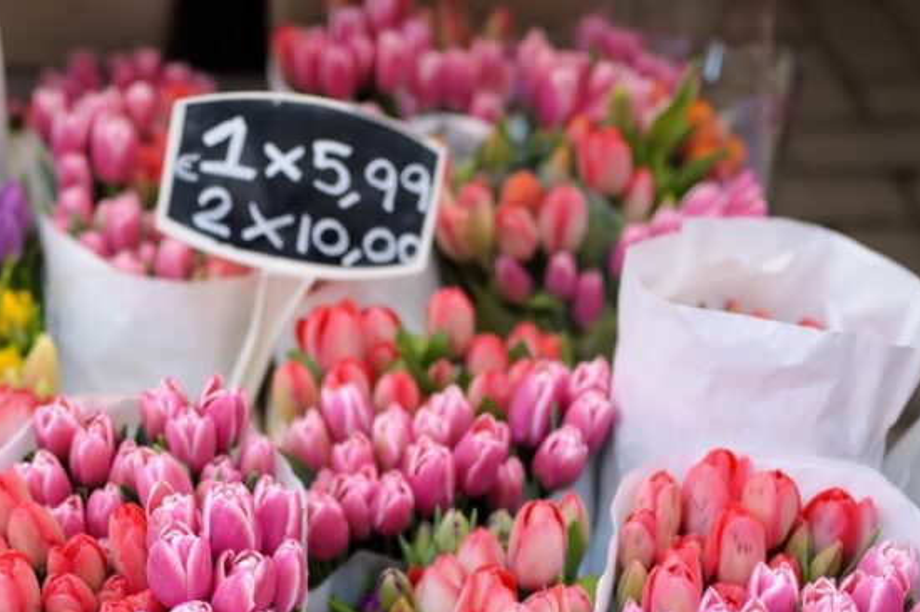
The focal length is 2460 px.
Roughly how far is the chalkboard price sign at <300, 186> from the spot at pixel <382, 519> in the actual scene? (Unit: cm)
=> The distance is about 26.7 cm.
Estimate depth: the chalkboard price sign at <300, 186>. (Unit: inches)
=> Approximately 60.7 in.
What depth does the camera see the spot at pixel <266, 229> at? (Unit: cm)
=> Somewhere near 154.2 cm.
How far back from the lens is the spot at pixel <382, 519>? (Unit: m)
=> About 1.384 m.
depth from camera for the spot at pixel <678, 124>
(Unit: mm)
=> The spot at pixel <678, 124> sits about 1775 mm away.
